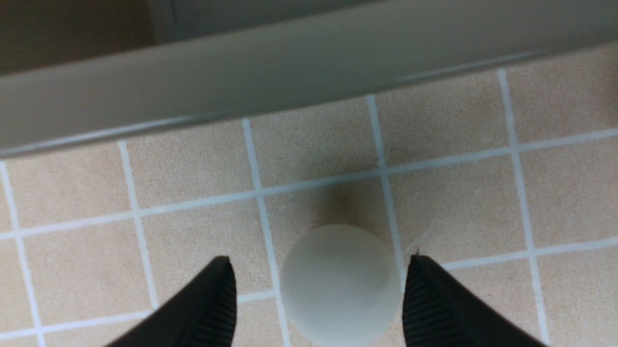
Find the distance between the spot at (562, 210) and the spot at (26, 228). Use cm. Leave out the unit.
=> 19.9
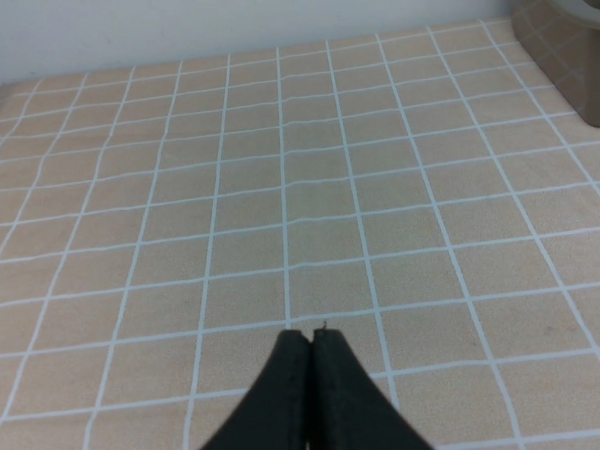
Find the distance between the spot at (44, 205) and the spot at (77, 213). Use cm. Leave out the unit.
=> 3.1
